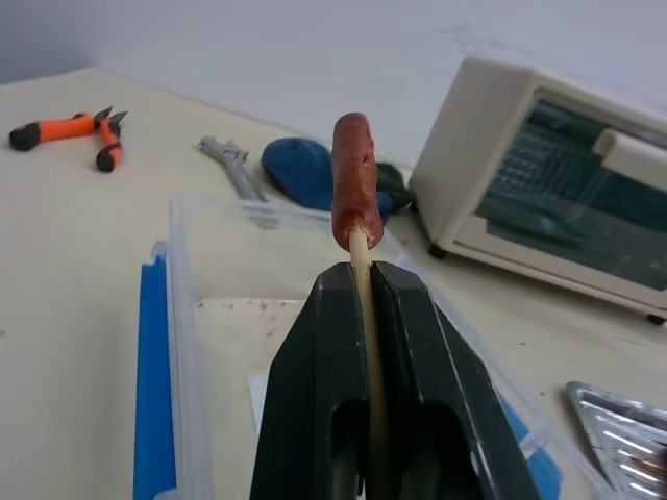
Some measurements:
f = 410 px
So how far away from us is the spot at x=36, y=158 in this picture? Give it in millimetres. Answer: 307 mm
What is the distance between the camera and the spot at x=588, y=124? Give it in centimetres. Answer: 32.9 cm
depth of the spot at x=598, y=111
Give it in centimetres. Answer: 32.0 cm
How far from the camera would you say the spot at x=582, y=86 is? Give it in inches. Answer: 12.4 in
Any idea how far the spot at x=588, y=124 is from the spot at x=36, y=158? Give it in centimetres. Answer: 43.7 cm
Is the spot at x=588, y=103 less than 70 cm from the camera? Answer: Yes
